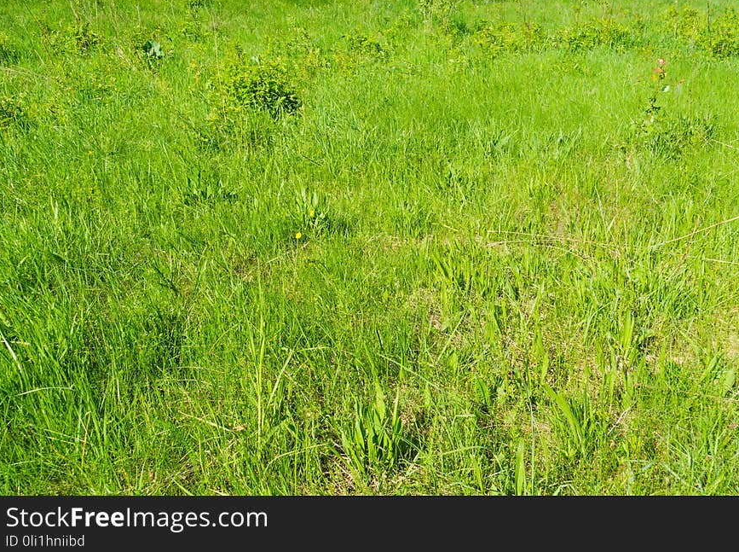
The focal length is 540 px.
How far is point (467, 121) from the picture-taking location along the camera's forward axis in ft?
14.9

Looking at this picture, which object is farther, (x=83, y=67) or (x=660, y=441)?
(x=83, y=67)

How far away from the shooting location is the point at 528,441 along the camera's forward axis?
5.89 feet

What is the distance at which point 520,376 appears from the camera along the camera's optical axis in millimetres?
2026

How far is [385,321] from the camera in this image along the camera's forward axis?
2270mm

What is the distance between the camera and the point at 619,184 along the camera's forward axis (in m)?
3.49

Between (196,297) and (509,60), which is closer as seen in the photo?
(196,297)

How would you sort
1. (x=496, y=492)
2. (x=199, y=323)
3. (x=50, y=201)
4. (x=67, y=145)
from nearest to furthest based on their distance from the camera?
(x=496, y=492) → (x=199, y=323) → (x=50, y=201) → (x=67, y=145)

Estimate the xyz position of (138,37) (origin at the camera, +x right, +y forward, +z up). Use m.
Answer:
(-2.86, 6.73, 2.94)

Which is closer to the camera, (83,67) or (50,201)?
(50,201)

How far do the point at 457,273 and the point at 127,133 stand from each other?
306 centimetres

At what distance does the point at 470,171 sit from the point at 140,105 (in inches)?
124

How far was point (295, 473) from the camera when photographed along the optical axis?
5.37ft

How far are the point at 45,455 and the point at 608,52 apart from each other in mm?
7800

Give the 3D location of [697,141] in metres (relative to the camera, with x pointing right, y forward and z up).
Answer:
(2.49, 4.12, 1.02)

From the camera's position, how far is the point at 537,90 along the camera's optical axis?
5.40m

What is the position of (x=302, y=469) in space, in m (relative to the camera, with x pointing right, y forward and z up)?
(-0.21, 1.69, -0.60)

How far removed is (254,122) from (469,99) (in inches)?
80.3

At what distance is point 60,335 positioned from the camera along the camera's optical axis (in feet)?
6.73

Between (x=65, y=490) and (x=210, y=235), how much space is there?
1.60m

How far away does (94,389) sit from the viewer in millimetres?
1924

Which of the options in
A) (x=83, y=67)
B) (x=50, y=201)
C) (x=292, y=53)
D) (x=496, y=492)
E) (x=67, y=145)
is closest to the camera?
(x=496, y=492)

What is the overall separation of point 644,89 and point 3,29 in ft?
28.4
